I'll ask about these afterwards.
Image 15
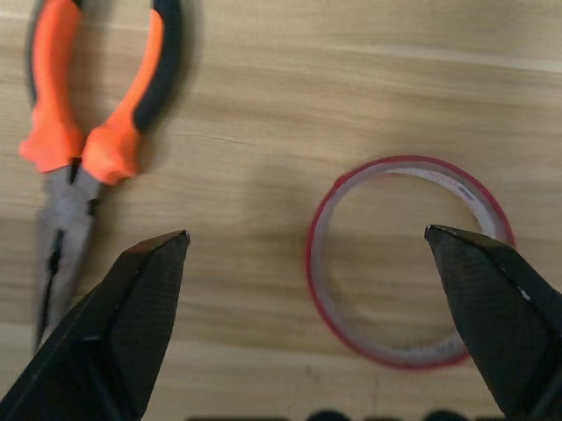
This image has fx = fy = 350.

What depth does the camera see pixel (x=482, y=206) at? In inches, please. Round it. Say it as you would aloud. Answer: Six inches.
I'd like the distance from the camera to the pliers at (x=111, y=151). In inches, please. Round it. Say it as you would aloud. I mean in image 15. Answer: Five inches.
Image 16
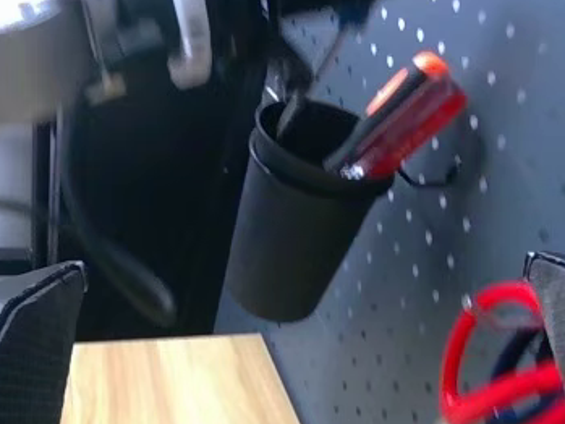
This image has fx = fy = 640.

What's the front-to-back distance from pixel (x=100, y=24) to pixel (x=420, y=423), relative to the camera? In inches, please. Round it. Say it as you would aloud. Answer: Five inches.
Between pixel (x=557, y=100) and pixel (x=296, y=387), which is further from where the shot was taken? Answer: Pixel (x=296, y=387).
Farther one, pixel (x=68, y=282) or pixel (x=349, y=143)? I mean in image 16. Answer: Pixel (x=349, y=143).
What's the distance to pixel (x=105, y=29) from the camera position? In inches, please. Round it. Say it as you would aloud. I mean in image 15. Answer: Six inches.
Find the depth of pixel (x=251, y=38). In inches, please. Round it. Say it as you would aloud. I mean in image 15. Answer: Six inches.
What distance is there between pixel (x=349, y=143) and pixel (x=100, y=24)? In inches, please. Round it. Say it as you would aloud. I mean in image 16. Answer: Five inches.
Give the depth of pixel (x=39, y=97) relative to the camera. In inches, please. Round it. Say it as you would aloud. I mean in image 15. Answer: Five inches.
